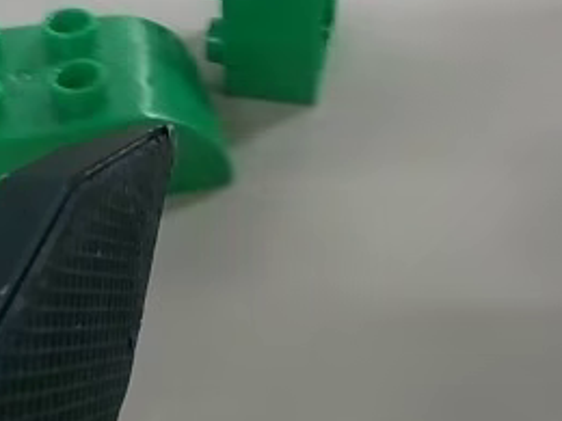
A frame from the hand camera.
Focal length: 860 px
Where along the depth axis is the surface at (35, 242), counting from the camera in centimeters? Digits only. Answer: 7.2
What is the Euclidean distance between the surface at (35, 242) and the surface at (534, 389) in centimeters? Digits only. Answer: 8.2
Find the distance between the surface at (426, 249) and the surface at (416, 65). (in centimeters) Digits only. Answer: 5.3
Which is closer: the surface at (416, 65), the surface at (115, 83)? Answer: surface at (115, 83)
